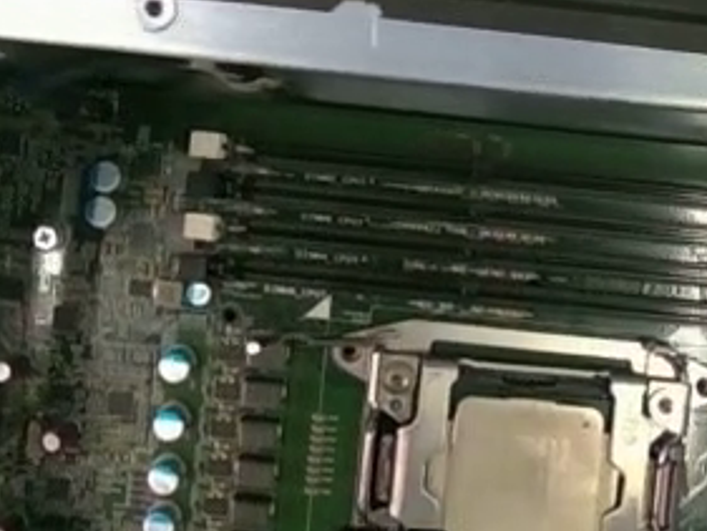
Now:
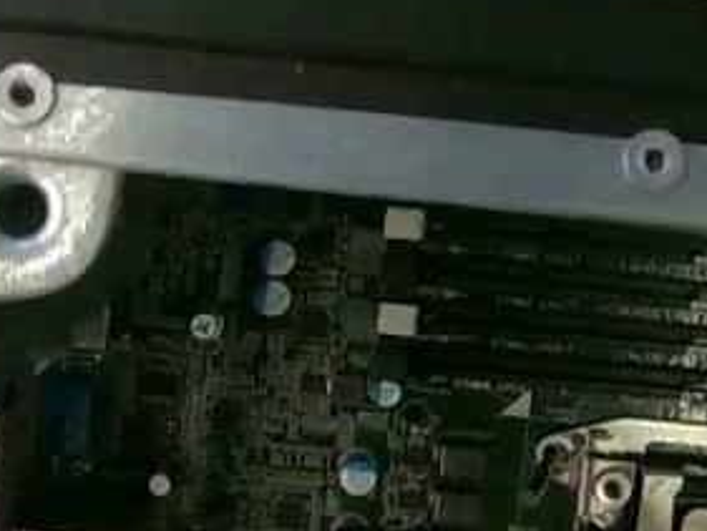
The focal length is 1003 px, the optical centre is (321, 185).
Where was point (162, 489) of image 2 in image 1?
[3, 375]
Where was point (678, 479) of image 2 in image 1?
[453, 371]
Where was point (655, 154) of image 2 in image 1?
[155, 5]
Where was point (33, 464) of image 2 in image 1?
out of view
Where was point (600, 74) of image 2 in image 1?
out of view
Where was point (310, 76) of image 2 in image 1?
out of view
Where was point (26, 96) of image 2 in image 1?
out of view
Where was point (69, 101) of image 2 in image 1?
out of view
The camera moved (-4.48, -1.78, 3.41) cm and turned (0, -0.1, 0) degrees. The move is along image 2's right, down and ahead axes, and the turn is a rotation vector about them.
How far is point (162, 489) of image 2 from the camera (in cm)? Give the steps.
Same point in image 1: (3, 375)
Lens distortion: small
Corrected for the turn = (3, 375) rotated by (0, 0.1, 0) degrees = (5, 375)
Disparity in x = 5 − 162 = -157 px
Pixels from centre = 5 − 321 = -316 px
Depth = (focal length × move right − pixels from centre × move ahead) / disparity = (1003 × (-4.48) − (-316) × 3.41) / (-157) = (-4493.44 − (-1077.56)) / (-157) = -3415.88 / (-157) = 21.8 cm
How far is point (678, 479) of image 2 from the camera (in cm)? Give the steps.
Same point in image 1: (453, 371)
Lens distortion: small
Corrected for the turn = (453, 371) rotated by (0, 0.1, 0) degrees = (455, 371)
Disparity in x = 455 − 678 = -223 px
Pixels from centre = 455 − 321 = 134 px
Depth = (focal length × move right − pixels from centre × move ahead) / disparity = (1003 × (-4.48) − 134 × 3.41) / (-223) = (-4493.44 − 456.94) / (-223) = -4950.38 / (-223) = 22.2 cm
